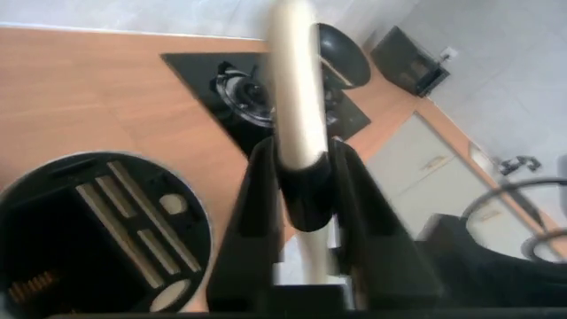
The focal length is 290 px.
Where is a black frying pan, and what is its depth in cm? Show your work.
Pixel: (345, 62)
Endpoints: (321, 57), (362, 51)
Apparent span = √((362 - 321)² + (57 - 51)²) = 41 px
True span ≈ 15.4 cm
Depth = focal length × true span / apparent span = 290 × 15.4 / 41 = 108.9 cm
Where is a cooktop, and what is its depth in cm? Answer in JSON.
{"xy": [223, 76], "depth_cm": 75.5}
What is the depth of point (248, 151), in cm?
64.7
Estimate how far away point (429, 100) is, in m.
1.895
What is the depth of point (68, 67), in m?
0.504
